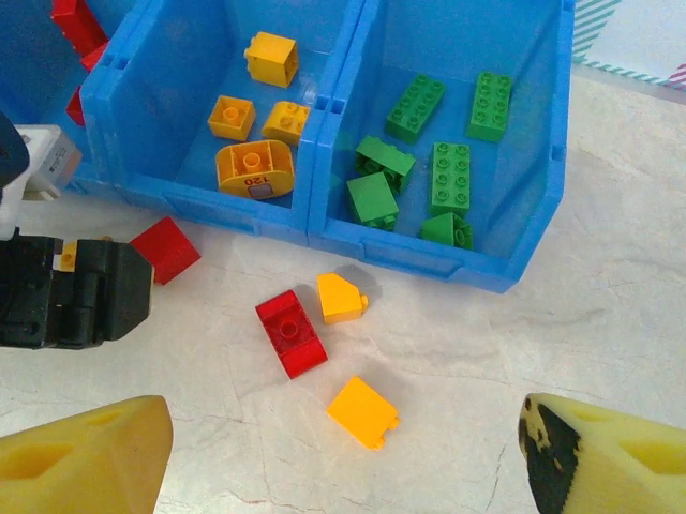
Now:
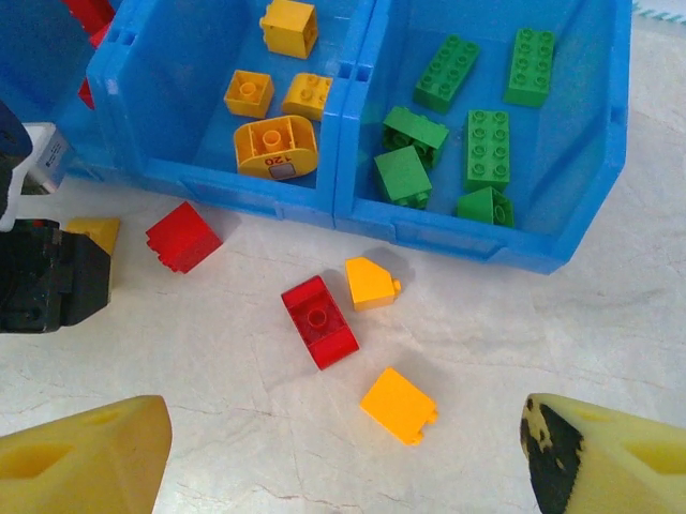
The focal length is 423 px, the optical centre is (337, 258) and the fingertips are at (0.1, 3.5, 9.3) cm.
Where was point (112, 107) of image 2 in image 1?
[102, 125]
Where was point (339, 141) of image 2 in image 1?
[314, 166]
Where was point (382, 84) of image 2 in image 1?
[355, 115]
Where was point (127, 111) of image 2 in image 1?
[116, 130]
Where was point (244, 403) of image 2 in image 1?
[216, 410]
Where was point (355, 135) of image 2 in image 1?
[328, 161]
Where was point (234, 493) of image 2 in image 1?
[203, 498]
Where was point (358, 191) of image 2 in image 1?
[330, 212]
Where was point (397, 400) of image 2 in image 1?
[361, 407]
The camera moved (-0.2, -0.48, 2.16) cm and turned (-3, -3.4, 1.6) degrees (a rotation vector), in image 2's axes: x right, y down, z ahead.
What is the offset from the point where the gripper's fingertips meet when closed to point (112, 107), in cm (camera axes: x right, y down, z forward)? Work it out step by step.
Same point in image 1: (102, 125)
Lens distortion: small
Corrected for the turn = (102, 125) rotated by (3, 3.4, -1.6) degrees = (126, 111)
Shift in x = 126 - 112 = 14 px
Pixels from centre = 126 - 337 = -211 px
Depth = (focal length · move right - pixels from centre · move ahead) / shift = (423 · (-0.2) - (-211) · 2.16) / 14 = (-84.6 - (-455.76)) / 14 = 371.16 / 14 = 26.5 cm
Right of the camera ≈ -14.3 cm
Down from the camera ≈ -9.6 cm
From the fingertips = (right, down, depth) - fingertips = (-14.3, -9.6, 26.5) - (0.1, 3.5, 9.3) = (-14.4, -13.1, 17.2) cm
Is that point where the fingertips would close? no
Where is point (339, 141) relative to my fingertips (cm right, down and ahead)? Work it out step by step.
Same point in image 1: (314, 166)
Lens distortion: small
Corrected for the turn = (314, 166) rotated by (3, 3.4, -1.6) degrees = (336, 143)
Shift in x = 336 - 339 = -3 px, too small to triangulate
Depth ≈ 24.7 cm
Right of the camera = (x - centre x) · depth / focal length = (339 - 337) · 24.7 / 423 = 0.1 cm
Down from the camera = (y - centre y) · depth / focal length = (141 - 258) · 24.7 / 423 = -6.8 cm
From the fingertips = (right, down, depth) - fingertips = (0.1, -6.8, 24.7) - (0.1, 3.5, 9.3) = (0.0, -10.3, 15.4) cm
Is that point where the fingertips would close? no
